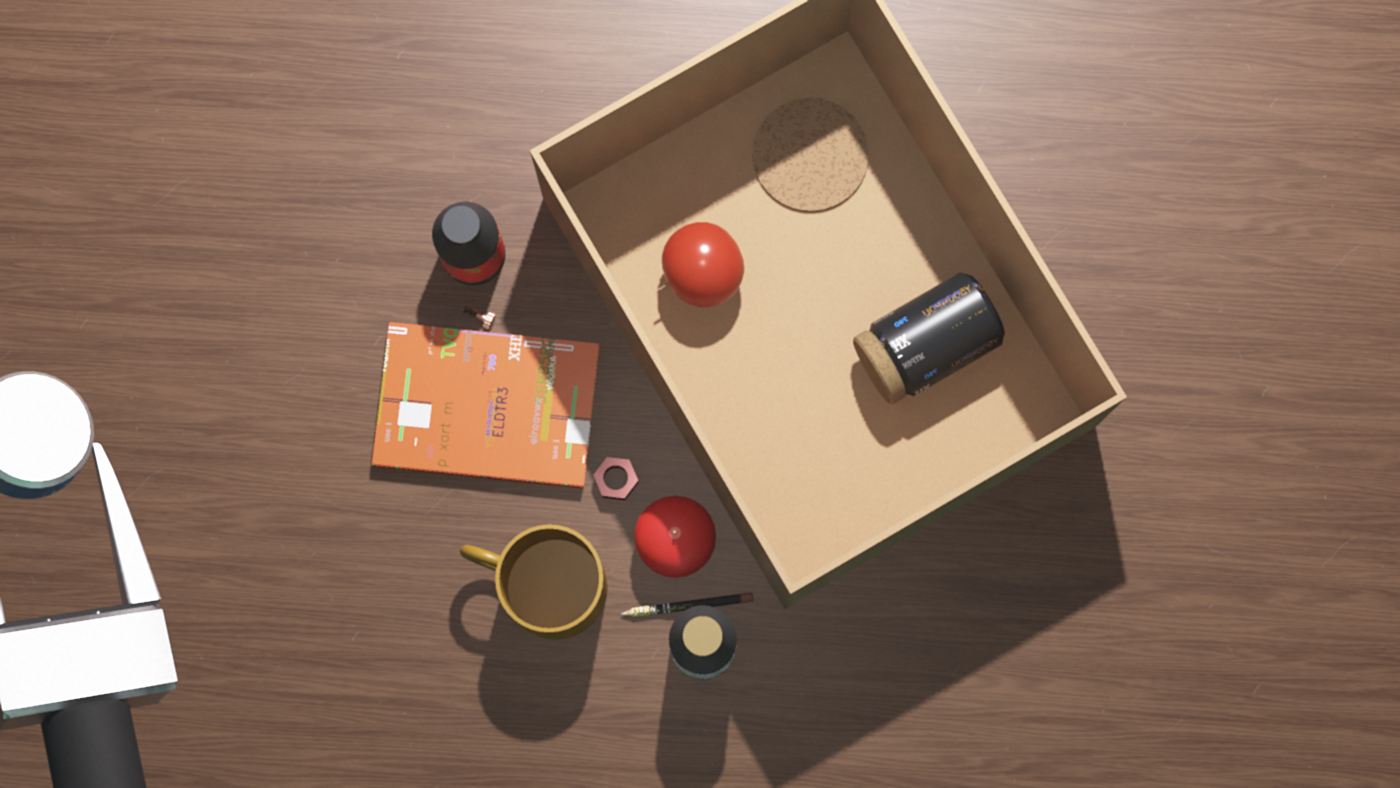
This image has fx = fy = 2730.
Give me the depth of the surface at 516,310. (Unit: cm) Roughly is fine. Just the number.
228

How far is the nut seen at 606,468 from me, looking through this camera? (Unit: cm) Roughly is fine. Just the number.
224

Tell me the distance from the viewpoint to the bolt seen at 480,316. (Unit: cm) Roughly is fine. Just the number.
227

